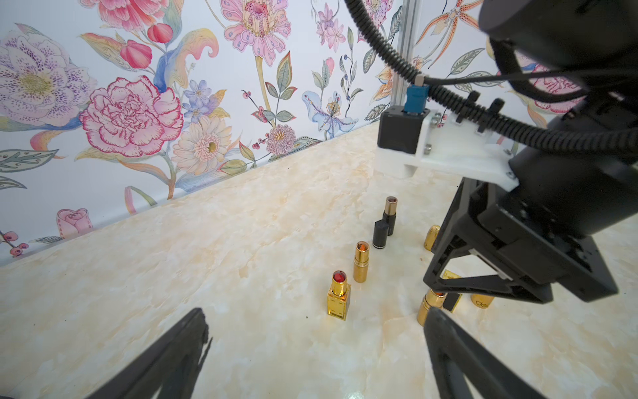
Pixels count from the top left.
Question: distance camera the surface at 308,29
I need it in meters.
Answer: It's about 0.540 m away.

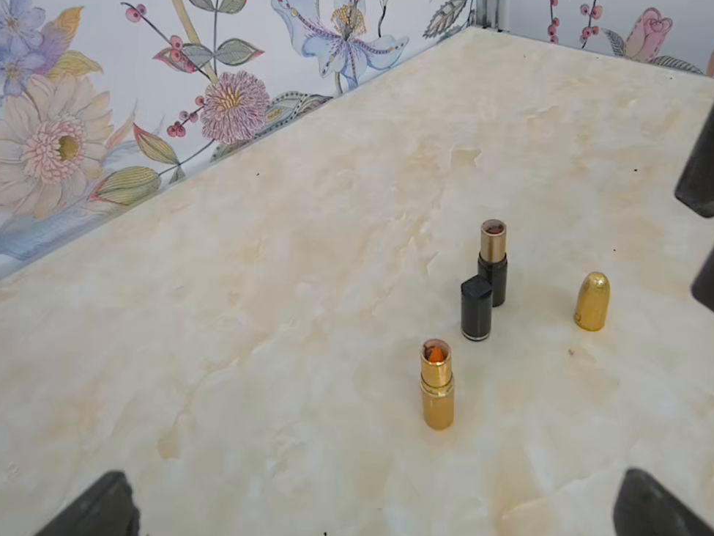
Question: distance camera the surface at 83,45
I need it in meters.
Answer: It's about 0.453 m away.

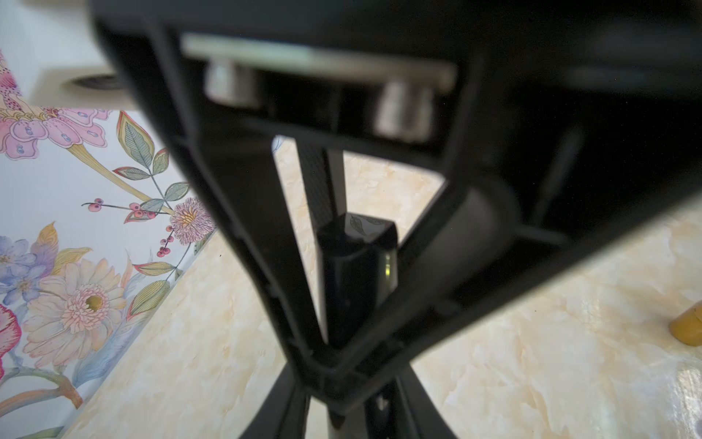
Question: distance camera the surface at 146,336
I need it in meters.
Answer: It's about 0.382 m away.

